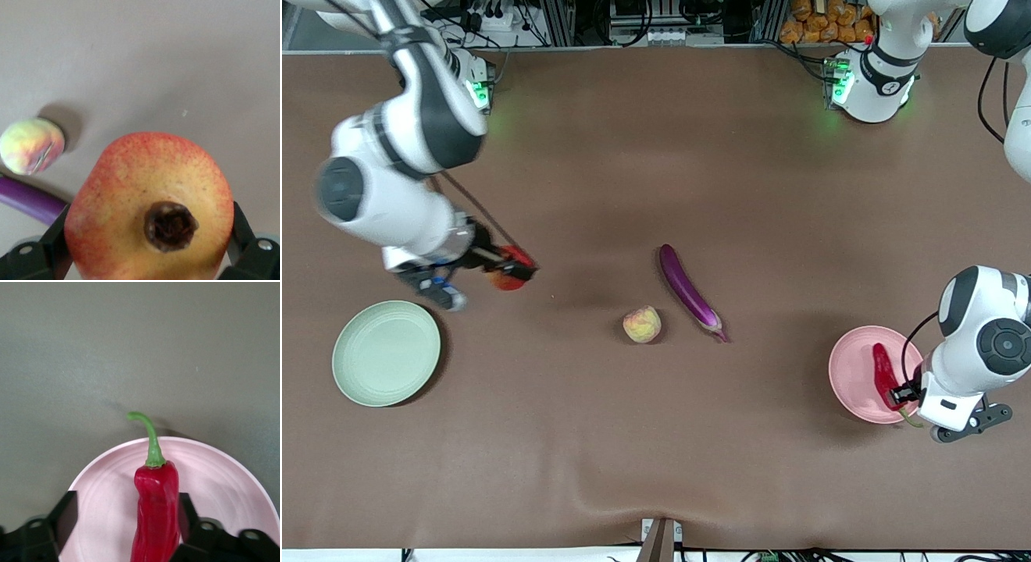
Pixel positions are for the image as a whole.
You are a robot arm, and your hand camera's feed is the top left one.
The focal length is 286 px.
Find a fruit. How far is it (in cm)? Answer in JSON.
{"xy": [155, 208], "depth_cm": 10.4}
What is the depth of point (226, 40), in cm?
33.8
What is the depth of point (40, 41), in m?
0.372
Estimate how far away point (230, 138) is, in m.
0.381
